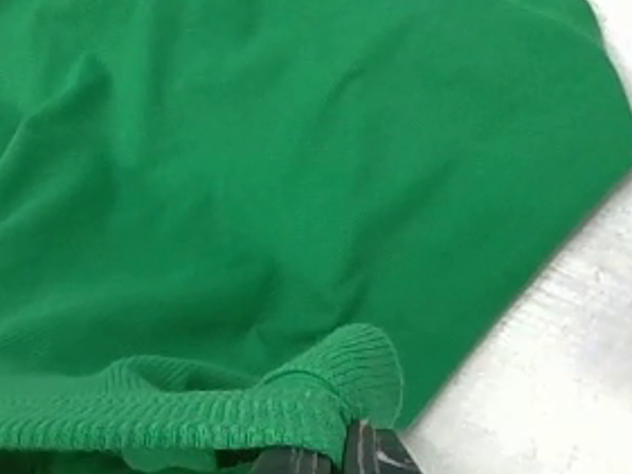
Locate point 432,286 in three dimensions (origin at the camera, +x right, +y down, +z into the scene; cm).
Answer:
(5.0, 2.2, 37.9)

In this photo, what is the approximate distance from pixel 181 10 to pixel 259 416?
31.7cm

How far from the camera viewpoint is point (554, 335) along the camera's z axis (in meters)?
0.37

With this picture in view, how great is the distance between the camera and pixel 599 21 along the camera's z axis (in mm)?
386

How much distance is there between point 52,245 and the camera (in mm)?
407

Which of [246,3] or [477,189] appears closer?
[477,189]

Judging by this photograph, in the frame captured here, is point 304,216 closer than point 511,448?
No

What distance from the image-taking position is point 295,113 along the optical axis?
408 mm

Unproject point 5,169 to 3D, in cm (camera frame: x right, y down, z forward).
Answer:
(-14.2, -3.0, 41.4)

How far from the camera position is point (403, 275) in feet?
1.26

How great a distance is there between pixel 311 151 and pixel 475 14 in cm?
9.3

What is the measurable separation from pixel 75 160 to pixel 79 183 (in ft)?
0.04

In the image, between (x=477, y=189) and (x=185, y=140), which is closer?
(x=477, y=189)

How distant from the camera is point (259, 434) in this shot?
13.7 centimetres

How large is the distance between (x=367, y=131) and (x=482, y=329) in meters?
0.10

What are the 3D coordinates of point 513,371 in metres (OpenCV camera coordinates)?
(0.085, 0.058, 0.374)

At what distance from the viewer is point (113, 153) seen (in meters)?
0.42

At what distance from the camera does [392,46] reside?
40.2cm

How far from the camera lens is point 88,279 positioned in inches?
15.79

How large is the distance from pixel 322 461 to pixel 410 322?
0.859 ft

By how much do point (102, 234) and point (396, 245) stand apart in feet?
0.44
